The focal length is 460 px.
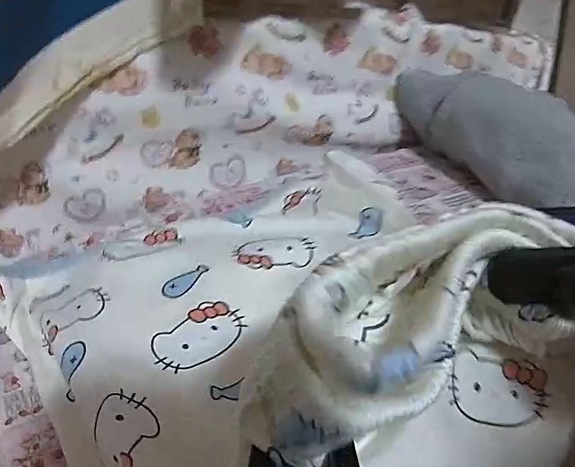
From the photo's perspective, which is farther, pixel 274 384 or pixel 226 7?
pixel 226 7

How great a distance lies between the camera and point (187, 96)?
1.131ft

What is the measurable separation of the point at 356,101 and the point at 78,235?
28.9cm

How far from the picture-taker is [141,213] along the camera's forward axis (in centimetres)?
37.1

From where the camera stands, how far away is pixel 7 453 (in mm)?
164

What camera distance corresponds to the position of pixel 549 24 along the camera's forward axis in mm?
565

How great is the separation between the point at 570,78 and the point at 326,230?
21.42 inches

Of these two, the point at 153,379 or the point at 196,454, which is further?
the point at 153,379

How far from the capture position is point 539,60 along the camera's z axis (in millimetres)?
564

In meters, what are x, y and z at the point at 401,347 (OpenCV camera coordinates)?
(0.028, 0.028, 0.107)

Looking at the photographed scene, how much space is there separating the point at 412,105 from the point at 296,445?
1.380 feet

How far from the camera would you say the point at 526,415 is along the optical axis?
16.5 cm

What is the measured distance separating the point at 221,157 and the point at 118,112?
0.105 metres

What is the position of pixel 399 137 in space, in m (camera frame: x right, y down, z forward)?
(0.122, -0.108, 0.485)

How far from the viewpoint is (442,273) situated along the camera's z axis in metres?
0.121

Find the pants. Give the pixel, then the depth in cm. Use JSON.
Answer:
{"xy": [224, 298], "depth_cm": 23.9}

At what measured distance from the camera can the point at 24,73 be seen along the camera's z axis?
245mm

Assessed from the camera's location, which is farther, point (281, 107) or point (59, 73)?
point (281, 107)
